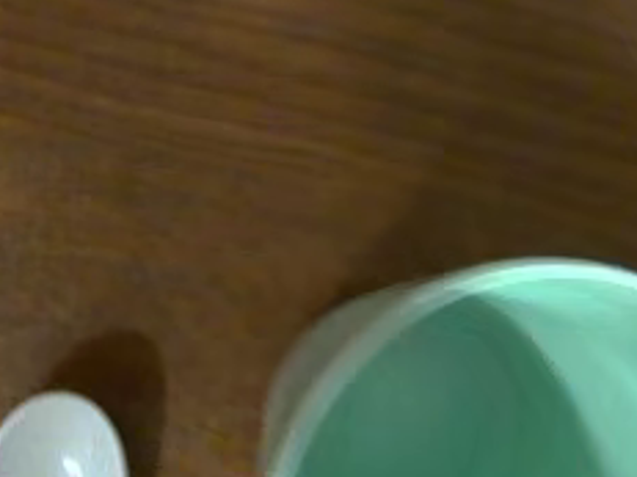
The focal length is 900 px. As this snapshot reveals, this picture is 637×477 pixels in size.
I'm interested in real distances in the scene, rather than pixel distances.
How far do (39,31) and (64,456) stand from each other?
9.0 cm

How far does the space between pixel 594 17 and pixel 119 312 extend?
0.12 m

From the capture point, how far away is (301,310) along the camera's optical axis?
0.20m

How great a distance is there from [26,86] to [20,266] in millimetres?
38

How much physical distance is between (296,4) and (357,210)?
0.05m

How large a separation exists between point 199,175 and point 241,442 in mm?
60

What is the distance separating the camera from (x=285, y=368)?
0.636 feet

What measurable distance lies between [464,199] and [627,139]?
40 mm

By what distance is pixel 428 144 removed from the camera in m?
0.20

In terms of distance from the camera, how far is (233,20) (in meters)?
0.20

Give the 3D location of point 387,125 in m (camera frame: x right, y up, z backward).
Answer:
(0.015, 0.025, -0.202)

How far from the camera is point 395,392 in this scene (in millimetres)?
196

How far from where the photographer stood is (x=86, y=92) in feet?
0.63

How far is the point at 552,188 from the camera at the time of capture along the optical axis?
207 mm

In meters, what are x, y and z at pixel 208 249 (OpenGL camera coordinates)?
(-0.024, -0.003, -0.196)

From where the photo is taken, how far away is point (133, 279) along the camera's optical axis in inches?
7.62

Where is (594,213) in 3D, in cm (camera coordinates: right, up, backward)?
(6.3, 0.5, -20.9)

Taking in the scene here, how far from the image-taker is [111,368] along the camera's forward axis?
0.19 meters
